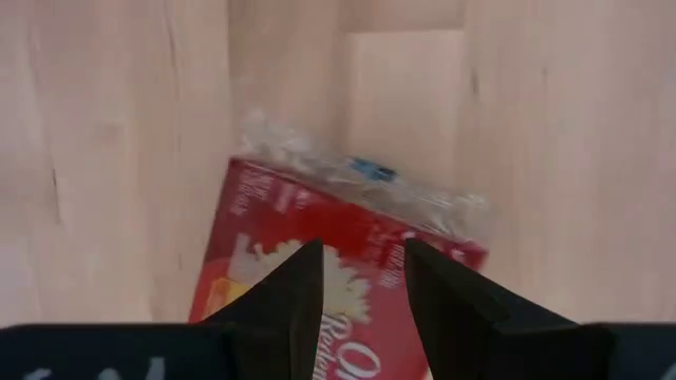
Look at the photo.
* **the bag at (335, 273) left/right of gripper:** Left.
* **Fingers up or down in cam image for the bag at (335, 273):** Down.
